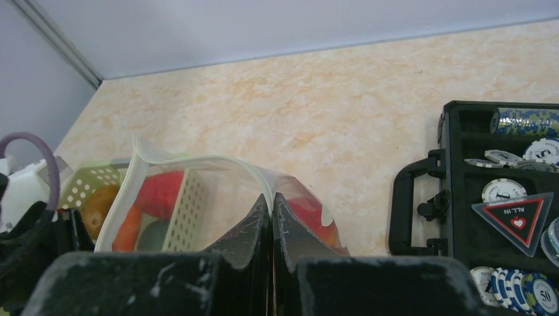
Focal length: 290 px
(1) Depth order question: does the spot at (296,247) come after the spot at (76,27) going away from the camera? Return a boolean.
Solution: false
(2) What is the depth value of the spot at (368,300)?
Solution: 3.0 cm
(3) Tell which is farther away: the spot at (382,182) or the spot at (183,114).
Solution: the spot at (183,114)
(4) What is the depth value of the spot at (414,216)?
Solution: 36.7 cm
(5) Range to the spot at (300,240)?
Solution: 8.7 cm
